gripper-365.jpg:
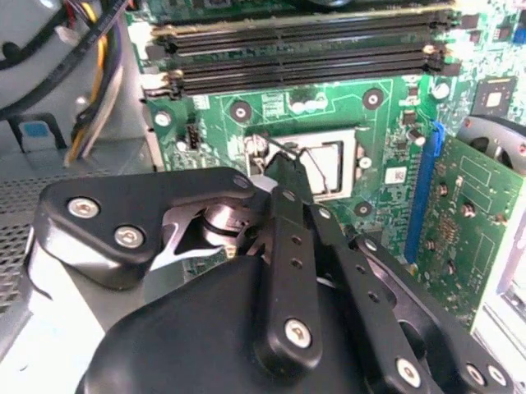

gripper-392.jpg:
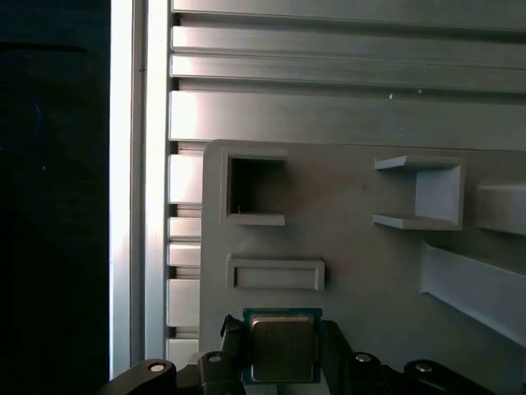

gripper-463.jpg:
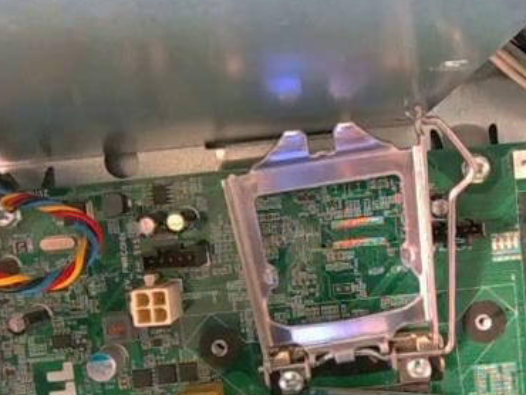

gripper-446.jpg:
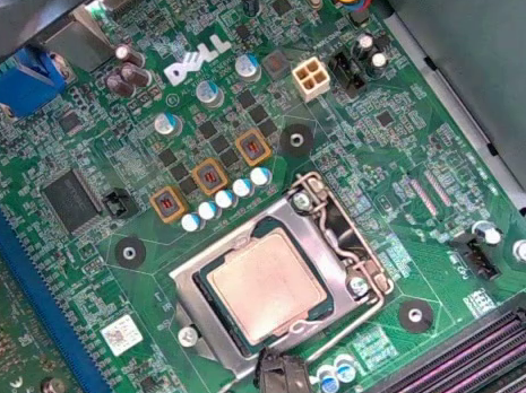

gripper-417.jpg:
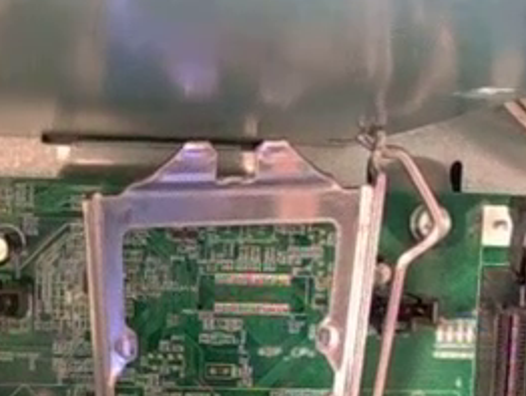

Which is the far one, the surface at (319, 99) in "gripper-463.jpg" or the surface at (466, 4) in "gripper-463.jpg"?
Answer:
The surface at (319, 99) in "gripper-463.jpg" is farther.
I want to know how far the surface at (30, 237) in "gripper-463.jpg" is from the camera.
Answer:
I'd say 0.168 meters.
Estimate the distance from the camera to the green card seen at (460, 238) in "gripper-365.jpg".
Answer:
About 0.178 meters from the camera.
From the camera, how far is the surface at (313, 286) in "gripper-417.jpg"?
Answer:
Roughly 0.157 meters.
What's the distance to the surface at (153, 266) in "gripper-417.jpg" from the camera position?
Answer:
0.152 meters or so.
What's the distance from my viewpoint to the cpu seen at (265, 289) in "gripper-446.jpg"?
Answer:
Roughly 0.157 meters from the viewpoint.
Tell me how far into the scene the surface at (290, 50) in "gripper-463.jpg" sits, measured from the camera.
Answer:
The camera is 0.073 meters from the surface at (290, 50) in "gripper-463.jpg".
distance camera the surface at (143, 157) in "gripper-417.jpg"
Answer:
The camera is 0.159 meters from the surface at (143, 157) in "gripper-417.jpg".
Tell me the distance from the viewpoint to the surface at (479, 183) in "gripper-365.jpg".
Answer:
The camera is 0.159 meters from the surface at (479, 183) in "gripper-365.jpg".
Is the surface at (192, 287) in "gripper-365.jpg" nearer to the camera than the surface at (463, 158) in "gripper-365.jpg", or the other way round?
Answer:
That's the surface at (192, 287) in "gripper-365.jpg".
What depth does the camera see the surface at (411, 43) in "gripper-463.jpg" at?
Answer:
Depth: 0.073 meters.
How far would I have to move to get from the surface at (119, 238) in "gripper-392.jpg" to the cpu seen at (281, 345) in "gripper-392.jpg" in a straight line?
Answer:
They're about 0.124 meters apart.
